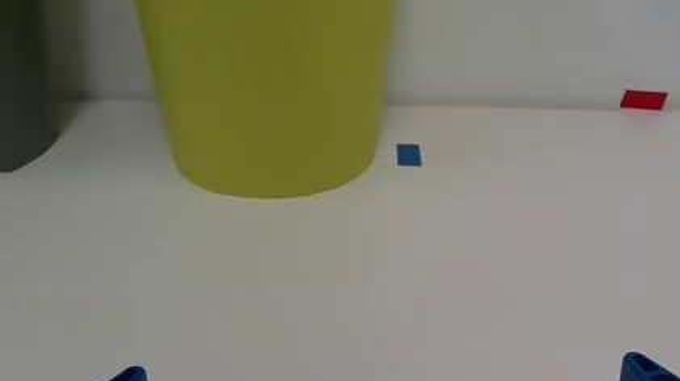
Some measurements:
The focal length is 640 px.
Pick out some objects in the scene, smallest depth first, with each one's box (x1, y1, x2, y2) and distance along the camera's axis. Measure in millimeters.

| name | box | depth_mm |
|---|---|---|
| blue square sticker | [396, 144, 422, 166] | 511 |
| red tape piece | [620, 90, 669, 111] | 622 |

